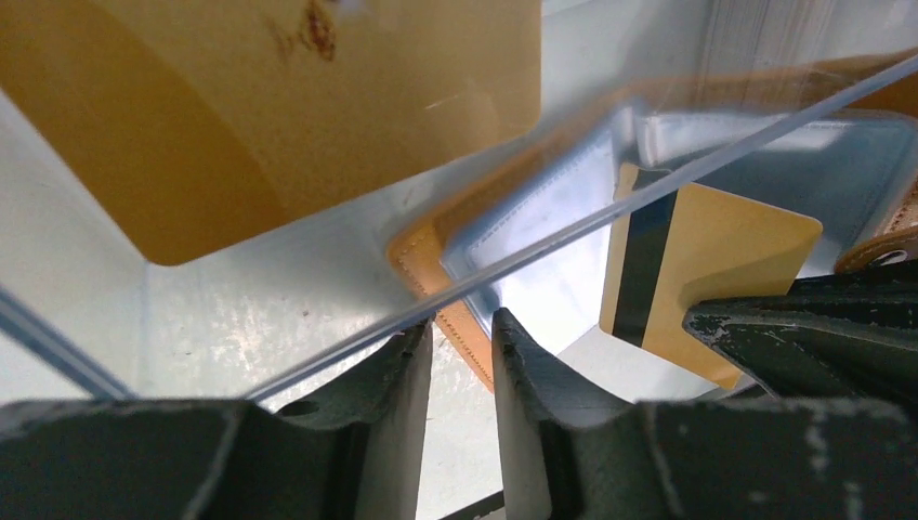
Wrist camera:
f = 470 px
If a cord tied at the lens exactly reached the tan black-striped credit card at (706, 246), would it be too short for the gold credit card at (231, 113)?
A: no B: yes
A

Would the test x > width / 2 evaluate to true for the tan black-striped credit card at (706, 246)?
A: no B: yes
B

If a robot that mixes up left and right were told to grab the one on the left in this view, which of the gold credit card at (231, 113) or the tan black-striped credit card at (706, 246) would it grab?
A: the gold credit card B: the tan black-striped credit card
B

